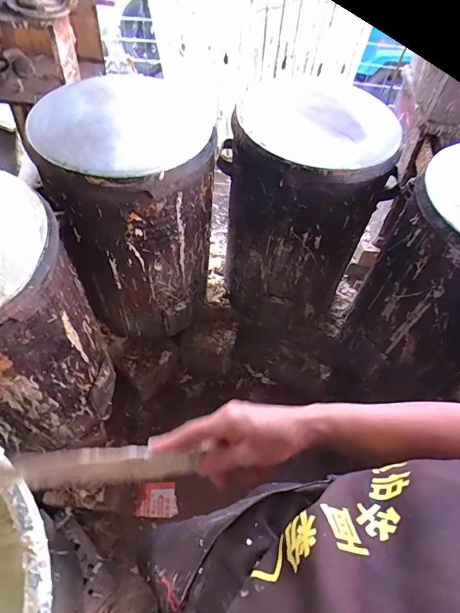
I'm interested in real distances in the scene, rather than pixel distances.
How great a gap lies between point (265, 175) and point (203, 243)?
257 mm

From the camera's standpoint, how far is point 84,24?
4.085 ft

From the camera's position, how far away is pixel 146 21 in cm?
232.0

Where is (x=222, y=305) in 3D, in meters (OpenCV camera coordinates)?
(-0.026, -0.004, 1.326)

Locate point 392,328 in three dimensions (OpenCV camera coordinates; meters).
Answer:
(0.404, 0.054, 0.970)

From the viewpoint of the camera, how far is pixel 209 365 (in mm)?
1381

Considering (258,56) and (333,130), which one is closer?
(333,130)

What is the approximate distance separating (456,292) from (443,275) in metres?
0.046

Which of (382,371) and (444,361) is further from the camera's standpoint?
(382,371)

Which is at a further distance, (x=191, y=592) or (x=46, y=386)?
(x=46, y=386)

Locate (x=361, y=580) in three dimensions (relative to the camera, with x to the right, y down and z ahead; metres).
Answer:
(0.074, 0.154, 0.220)

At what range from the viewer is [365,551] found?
248 millimetres

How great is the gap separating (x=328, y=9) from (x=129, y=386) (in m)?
1.544

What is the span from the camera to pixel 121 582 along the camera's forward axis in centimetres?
109.8

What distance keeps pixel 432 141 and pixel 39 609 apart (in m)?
1.316

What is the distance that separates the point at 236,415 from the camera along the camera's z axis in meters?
0.369

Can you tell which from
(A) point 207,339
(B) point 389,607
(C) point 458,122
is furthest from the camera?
(A) point 207,339

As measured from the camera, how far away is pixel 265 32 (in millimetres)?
1577

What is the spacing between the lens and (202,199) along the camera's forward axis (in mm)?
902

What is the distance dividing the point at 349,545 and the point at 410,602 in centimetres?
4.4

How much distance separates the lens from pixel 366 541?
25.7cm

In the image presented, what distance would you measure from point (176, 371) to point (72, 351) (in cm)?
55.3

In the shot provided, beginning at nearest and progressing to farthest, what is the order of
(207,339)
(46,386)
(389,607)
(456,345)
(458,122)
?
(389,607)
(46,386)
(456,345)
(458,122)
(207,339)
